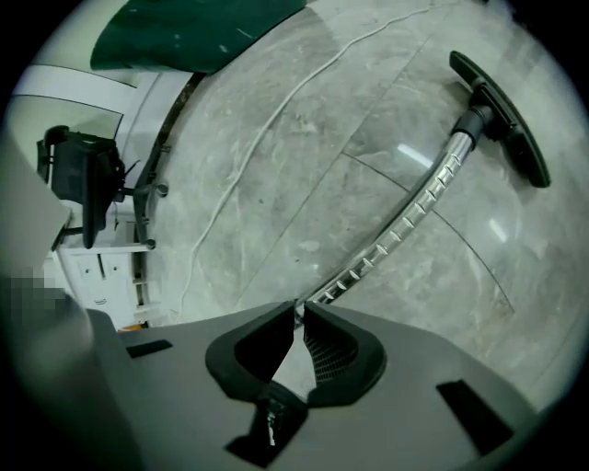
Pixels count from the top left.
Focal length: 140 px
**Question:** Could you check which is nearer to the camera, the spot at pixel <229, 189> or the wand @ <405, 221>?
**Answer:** The wand @ <405, 221>

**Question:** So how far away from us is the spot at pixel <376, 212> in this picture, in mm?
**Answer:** Approximately 162 millimetres

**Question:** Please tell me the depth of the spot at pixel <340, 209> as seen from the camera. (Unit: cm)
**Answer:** Approximately 18.4 centimetres

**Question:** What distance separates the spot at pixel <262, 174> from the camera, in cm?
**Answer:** Approximately 24.8 centimetres

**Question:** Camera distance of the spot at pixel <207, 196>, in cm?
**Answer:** Approximately 33.9 centimetres

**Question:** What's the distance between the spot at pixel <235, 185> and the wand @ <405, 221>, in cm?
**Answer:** Approximately 31.5 centimetres

